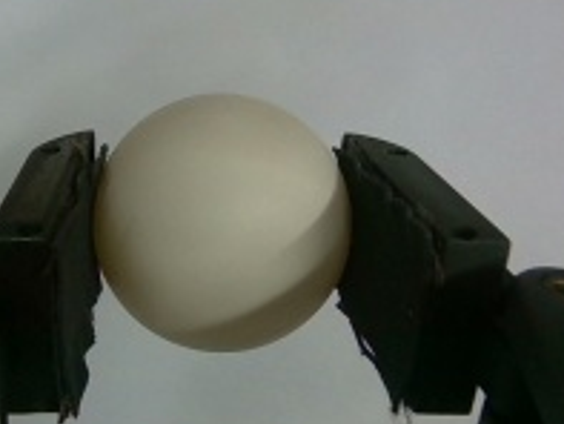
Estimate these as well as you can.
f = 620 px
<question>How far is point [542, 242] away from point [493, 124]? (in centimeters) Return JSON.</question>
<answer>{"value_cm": 4.8}</answer>
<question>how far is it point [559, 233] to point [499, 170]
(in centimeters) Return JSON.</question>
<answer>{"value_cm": 3.2}</answer>
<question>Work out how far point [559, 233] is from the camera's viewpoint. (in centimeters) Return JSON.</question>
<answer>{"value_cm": 26.0}</answer>
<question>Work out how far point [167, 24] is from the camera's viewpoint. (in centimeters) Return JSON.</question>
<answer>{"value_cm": 23.6}</answer>
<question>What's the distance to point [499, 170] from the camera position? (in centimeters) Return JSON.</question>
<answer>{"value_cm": 26.0}</answer>
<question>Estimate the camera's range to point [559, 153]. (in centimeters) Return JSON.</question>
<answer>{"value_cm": 26.8}</answer>
